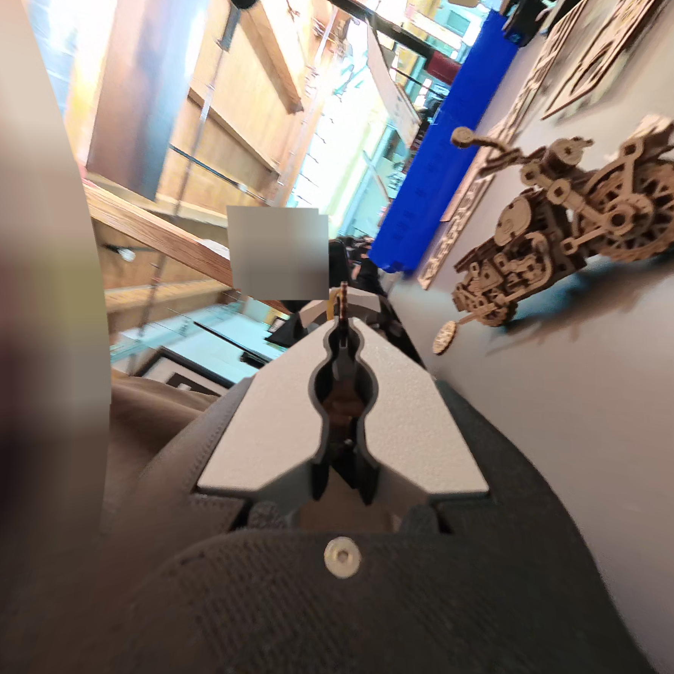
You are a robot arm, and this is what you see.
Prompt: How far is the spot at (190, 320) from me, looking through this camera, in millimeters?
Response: 4829 millimeters

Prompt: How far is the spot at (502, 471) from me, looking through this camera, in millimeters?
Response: 66 millimeters

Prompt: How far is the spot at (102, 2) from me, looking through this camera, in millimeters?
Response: 1905 millimeters

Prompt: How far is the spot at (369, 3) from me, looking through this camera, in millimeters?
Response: 5158 millimeters

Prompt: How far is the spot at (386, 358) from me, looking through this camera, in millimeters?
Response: 103 millimeters

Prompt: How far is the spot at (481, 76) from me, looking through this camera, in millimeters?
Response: 766 millimeters

